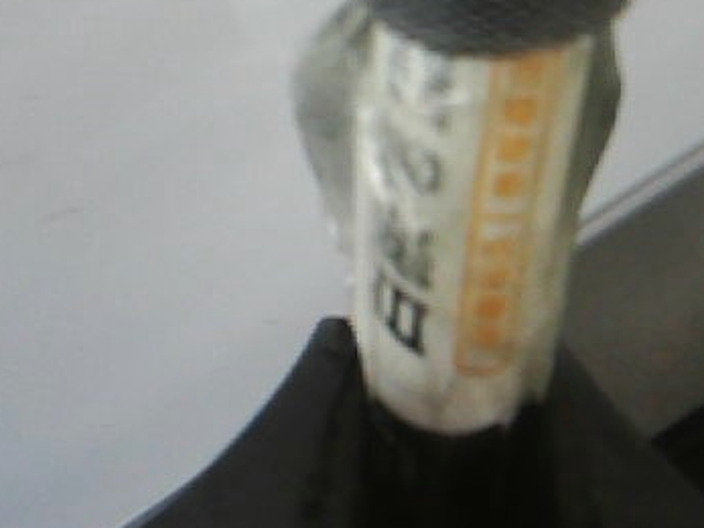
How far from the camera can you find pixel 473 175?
0.246 ft

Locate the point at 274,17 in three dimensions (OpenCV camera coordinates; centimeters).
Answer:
(-1.9, -6.1, 24.4)

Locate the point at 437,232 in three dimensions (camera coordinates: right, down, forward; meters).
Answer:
(0.007, -0.003, 0.080)

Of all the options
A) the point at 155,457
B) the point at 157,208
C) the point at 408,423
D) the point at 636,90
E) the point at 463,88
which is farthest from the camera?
the point at 155,457

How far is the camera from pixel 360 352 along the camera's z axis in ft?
0.351

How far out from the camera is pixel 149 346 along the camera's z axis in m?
0.320

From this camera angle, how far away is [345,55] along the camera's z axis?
0.077 meters

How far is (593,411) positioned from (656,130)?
291 mm

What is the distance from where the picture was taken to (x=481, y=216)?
0.078m

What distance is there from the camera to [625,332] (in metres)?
1.077

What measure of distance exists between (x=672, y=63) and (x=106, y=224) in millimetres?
197

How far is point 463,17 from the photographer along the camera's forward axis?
6.5 cm

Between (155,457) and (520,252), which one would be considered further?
(155,457)

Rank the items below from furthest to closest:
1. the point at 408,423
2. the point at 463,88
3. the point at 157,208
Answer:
the point at 157,208 > the point at 408,423 > the point at 463,88

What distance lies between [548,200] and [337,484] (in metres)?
0.031

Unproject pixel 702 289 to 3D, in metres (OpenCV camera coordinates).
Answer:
(0.384, 0.029, 1.069)

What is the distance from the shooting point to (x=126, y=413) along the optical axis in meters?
0.340

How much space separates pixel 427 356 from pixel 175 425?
281mm

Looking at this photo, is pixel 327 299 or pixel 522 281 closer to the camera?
pixel 522 281

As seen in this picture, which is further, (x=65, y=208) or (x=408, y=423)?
(x=65, y=208)

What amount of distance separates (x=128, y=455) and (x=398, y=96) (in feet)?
1.010

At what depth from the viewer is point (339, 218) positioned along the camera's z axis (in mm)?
93
